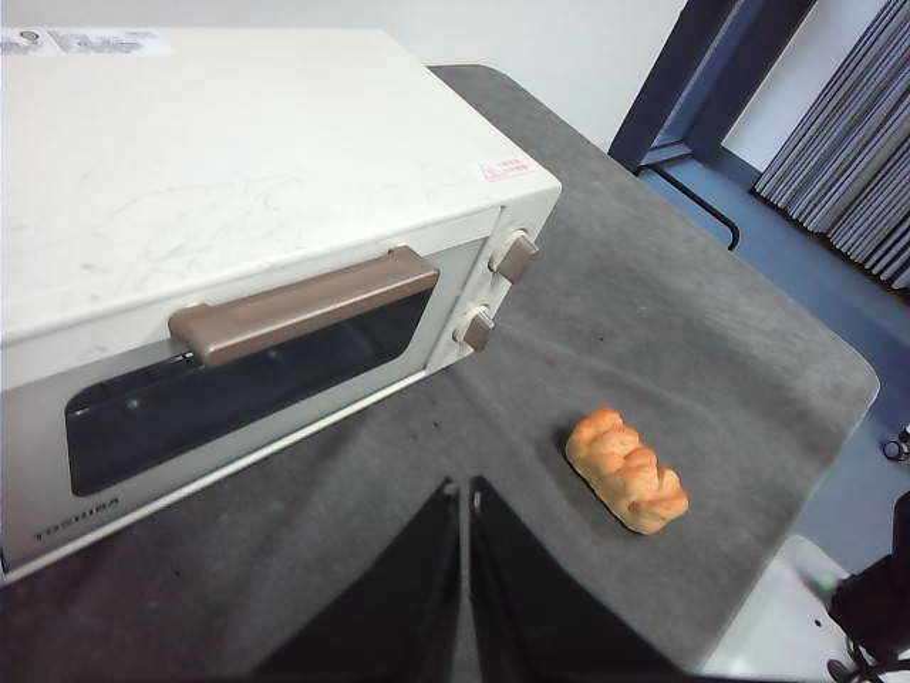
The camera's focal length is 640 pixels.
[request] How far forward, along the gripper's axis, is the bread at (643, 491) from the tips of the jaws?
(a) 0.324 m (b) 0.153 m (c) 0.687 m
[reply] a
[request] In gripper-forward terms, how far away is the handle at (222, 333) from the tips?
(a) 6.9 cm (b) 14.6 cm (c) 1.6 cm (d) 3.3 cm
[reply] b
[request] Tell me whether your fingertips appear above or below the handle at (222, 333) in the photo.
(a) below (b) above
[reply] a
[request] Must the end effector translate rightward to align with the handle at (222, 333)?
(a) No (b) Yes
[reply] a
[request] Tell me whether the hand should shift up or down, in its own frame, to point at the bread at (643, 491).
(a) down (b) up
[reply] a
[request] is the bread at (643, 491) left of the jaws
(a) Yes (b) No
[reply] b
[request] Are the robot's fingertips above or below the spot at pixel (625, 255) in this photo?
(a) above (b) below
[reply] b
